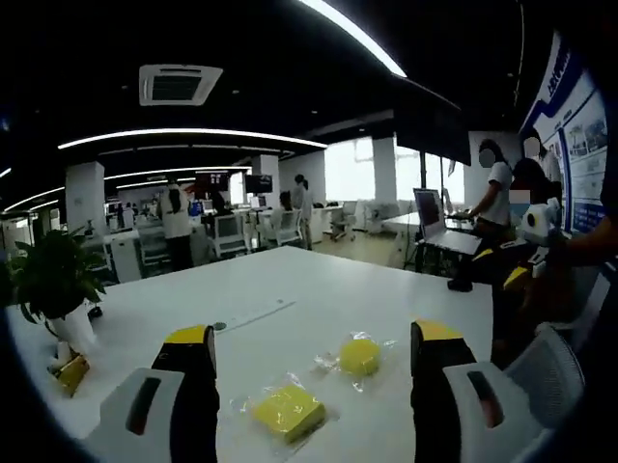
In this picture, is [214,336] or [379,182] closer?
[214,336]

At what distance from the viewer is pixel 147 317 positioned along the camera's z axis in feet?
1.430

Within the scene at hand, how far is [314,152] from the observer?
6081mm

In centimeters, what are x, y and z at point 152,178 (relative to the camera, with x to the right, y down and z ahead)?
(-495.5, -160.9, 467.8)

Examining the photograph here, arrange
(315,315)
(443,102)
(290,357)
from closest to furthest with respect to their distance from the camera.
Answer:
(290,357) → (315,315) → (443,102)

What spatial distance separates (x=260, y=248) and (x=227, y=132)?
253.6cm

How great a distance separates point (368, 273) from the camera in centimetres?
80.6

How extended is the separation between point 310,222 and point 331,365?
144.31 inches

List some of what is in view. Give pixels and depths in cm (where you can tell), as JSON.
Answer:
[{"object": "white table", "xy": [319, 290], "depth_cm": 68.3}, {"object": "square block", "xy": [287, 411]}, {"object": "round block", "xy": [358, 356], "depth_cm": 31.6}]

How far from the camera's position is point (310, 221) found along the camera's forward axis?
3.948 meters

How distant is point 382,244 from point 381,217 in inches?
36.63

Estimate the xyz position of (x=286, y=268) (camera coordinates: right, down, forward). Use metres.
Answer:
(-0.123, 0.170, 0.915)

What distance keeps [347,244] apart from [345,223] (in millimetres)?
571

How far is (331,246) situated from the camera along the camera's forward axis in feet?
14.019

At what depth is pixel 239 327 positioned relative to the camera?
46.9 cm

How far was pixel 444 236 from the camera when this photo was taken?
85.9 cm

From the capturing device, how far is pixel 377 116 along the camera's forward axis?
3.688 meters

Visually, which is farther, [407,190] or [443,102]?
[407,190]
